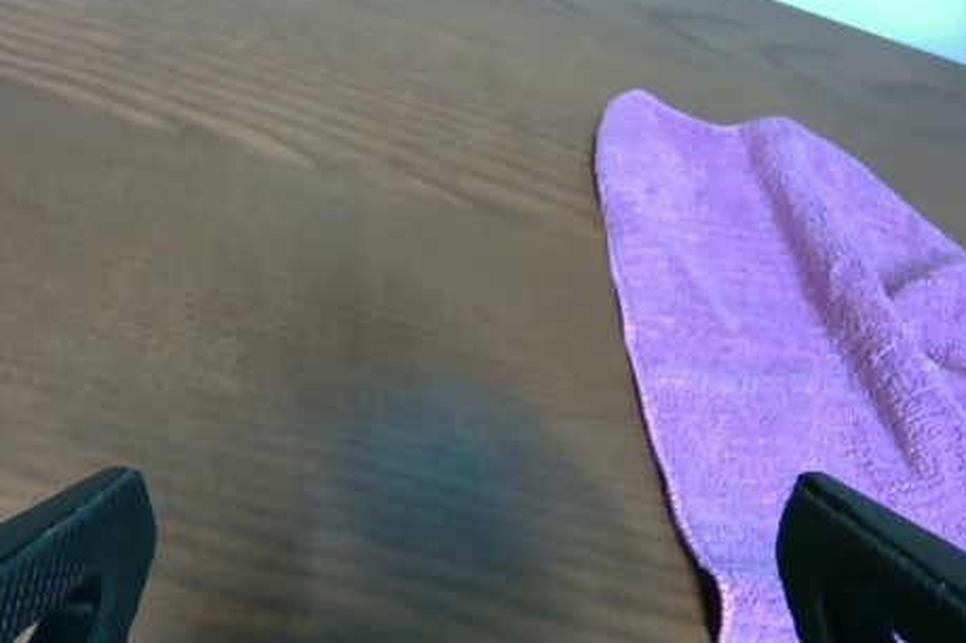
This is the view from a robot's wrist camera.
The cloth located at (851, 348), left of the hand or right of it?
The cloth located at (851, 348)? right.
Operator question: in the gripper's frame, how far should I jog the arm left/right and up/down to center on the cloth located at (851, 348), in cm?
Move 18.8 centimetres to the right and 10.8 centimetres down.
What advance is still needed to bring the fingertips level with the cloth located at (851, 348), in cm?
20.6 centimetres.
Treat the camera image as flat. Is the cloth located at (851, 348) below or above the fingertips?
In the camera image, the cloth located at (851, 348) is above the fingertips.
